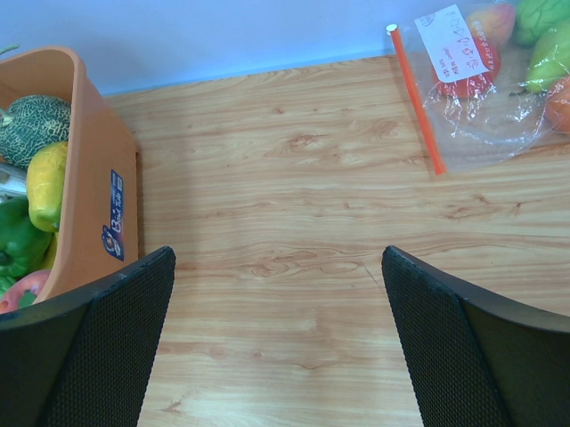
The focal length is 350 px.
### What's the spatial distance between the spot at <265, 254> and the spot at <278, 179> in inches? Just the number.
4.4

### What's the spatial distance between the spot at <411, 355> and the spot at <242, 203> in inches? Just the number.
14.9

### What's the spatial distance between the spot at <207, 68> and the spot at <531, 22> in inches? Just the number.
19.1

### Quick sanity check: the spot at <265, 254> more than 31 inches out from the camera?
no

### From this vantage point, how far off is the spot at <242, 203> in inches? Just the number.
18.9

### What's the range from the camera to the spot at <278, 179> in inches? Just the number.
19.1

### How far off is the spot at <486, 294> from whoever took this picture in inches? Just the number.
3.7

